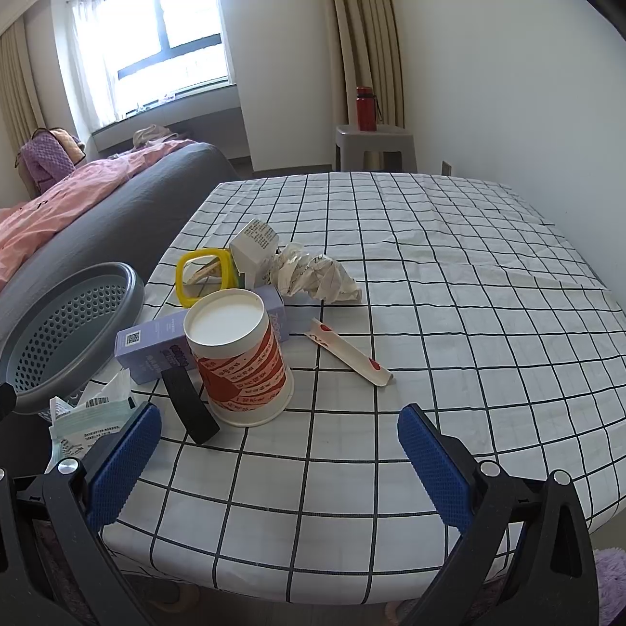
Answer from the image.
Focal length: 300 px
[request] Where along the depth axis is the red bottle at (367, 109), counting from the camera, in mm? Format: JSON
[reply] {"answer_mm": 867}
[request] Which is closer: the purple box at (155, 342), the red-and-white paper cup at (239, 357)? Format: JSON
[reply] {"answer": "red-and-white paper cup"}
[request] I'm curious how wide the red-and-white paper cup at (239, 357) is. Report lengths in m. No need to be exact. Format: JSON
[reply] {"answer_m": 0.06}
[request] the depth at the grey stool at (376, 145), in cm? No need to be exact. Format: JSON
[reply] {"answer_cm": 89}
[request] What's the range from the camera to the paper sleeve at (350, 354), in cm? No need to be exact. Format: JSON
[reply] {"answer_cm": 23}
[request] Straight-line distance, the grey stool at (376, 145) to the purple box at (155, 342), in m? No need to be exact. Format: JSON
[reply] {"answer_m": 1.04}
